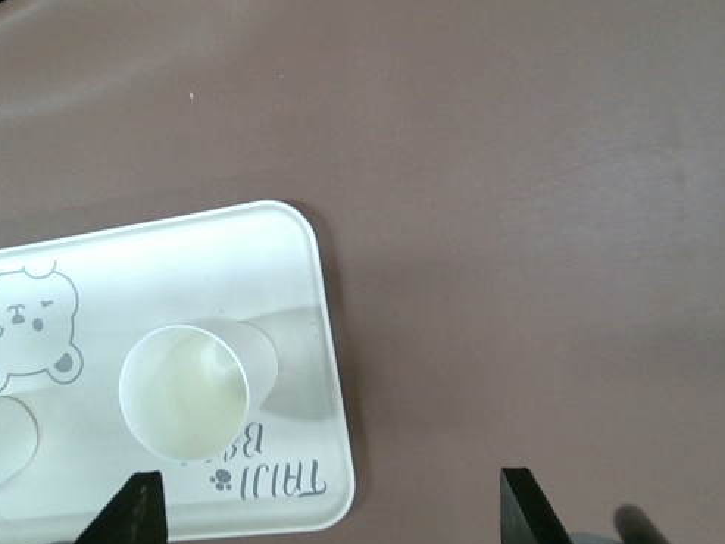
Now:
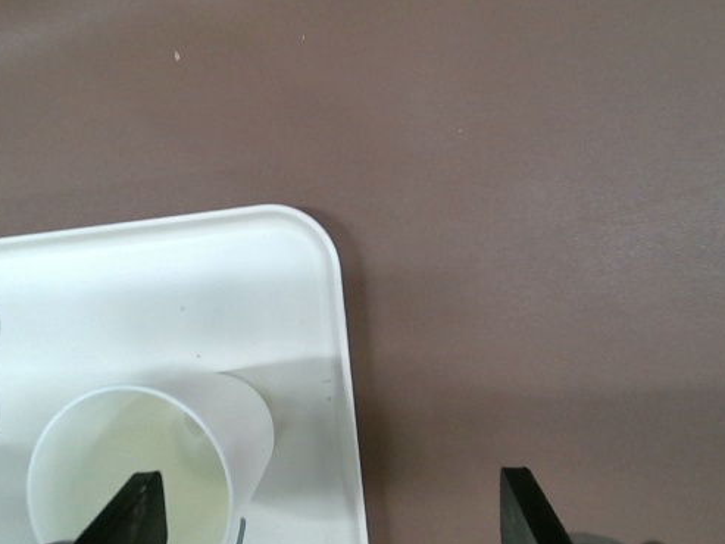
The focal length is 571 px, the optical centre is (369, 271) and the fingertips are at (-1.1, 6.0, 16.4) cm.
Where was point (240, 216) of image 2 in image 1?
[243, 210]
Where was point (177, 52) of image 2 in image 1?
[191, 92]
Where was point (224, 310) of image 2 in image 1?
[237, 278]
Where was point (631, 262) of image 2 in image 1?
[523, 227]
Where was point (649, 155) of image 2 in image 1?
[532, 148]
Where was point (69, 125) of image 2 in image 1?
[116, 150]
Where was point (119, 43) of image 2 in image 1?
[148, 88]
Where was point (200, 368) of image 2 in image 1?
[223, 319]
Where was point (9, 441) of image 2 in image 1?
[92, 380]
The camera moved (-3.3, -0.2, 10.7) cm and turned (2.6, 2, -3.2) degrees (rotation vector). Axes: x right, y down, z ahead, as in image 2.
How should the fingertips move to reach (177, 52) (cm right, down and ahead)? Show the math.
In image 1: (191, 92)
Lens distortion: small
Without the rotation = (191, 92) rotated by (-2.6, -2, 3.2) degrees = (181, 108)
Disparity in y = 108 - 52 = 56 px
Pixels from centre = 108 - 271 = -163 px
Depth = (focal length * move down - pixels from centre * move ahead) / disparity = (571 * (-0.2) - (-163) * 10.7) / 56 = (-114.2 - (-1744.1)) / 56 = 1629.9 / 56 = 29.1 cm
Right of the camera: about -9.9 cm
Down from the camera: about -11.3 cm
Offset = (right, down, depth) - fingertips = (-9.9, -11.3, 29.1) - (-1.1, 6.0, 16.4) = (-8.8, -17.3, 12.7) cm
Between the fingers? no
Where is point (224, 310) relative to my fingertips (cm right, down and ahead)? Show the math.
In image 1: (237, 278)
Lens distortion: small
Without the rotation = (237, 278) rotated by (-2.6, -2, 3.2) degrees = (215, 296)
Disparity in y = 296 - 310 = -14 px
Pixels from centre = 296 - 271 = 25 px
Depth = (focal length * move down - pixels from centre * move ahead) / disparity = (571 * (-0.2) - 25 * 10.7) / (-14) = (-114.2 - 267.5) / (-14) = -381.7 / (-14) = 27.3 cm
Right of the camera = (x - centre x) * depth / focal length = (224 - 369) * 27.3 / 571 = -6.9 cm
Down from the camera = (y - centre y) * depth / focal length = (310 - 271) * 27.3 / 571 = 1.9 cm
Offset = (right, down, depth) - fingertips = (-6.9, 1.9, 27.3) - (-1.1, 6.0, 16.4) = (-5.8, -4.1, 10.9) cm
Between the fingers? no
